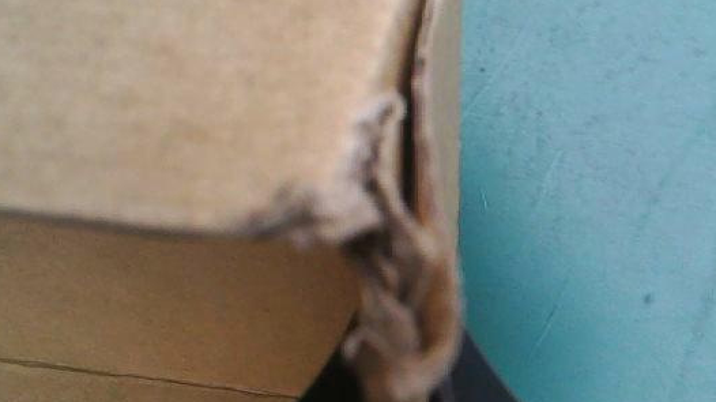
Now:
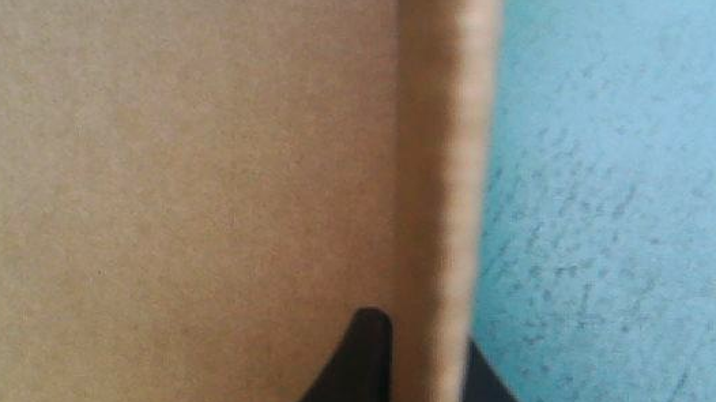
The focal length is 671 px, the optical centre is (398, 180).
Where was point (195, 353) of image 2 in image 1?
out of view
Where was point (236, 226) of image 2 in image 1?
out of view
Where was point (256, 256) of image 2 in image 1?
out of view
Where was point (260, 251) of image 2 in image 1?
out of view
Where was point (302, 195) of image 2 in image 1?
out of view
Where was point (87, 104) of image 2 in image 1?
out of view
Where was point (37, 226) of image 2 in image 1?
out of view
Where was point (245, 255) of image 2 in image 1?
out of view
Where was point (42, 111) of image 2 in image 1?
out of view
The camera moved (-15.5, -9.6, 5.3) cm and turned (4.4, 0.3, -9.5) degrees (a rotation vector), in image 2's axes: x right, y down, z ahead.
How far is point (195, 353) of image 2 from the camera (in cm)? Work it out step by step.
In image 1: out of view, so can't triangulate
Depth ≈ 16.2 cm
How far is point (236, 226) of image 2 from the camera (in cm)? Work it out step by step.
In image 1: out of view, so can't triangulate
Depth ≈ 15.5 cm
